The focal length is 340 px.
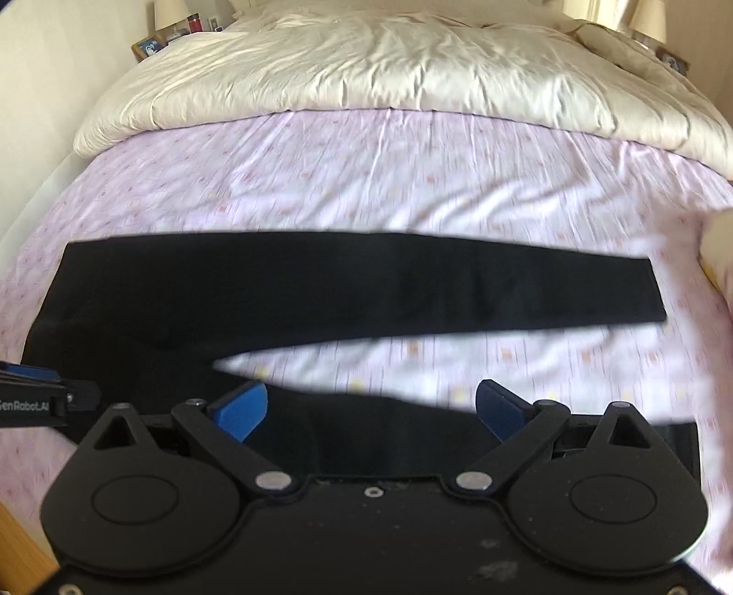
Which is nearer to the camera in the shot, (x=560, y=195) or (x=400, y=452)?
(x=400, y=452)

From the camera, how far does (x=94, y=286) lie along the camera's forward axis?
35.3cm

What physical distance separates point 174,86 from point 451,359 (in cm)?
76.2

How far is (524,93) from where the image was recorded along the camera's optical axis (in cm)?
48.3

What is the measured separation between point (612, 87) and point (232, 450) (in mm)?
834

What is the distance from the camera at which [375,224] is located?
38.7 centimetres

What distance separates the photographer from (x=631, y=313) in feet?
1.008

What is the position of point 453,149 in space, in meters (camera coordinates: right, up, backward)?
(0.117, 0.231, -0.474)

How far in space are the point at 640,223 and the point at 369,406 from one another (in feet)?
1.502

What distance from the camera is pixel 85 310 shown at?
331mm

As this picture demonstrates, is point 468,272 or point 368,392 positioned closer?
point 368,392

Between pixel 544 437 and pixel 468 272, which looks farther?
pixel 468 272

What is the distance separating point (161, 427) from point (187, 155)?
60.3 cm

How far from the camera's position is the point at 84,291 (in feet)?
1.145

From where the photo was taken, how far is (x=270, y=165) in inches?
18.22

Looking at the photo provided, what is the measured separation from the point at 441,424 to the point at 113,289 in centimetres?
41.9

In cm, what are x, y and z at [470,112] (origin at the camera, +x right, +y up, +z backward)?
(16.9, 34.0, -53.2)

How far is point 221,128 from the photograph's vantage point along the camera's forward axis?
1.824ft

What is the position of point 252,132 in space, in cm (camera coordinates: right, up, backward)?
(-22.1, 30.4, -53.0)

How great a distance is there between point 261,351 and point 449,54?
624mm

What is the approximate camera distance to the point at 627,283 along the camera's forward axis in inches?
12.91

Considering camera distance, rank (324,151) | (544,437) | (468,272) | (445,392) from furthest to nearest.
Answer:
(324,151), (468,272), (445,392), (544,437)

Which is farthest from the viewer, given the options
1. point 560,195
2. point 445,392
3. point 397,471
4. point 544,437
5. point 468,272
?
point 560,195
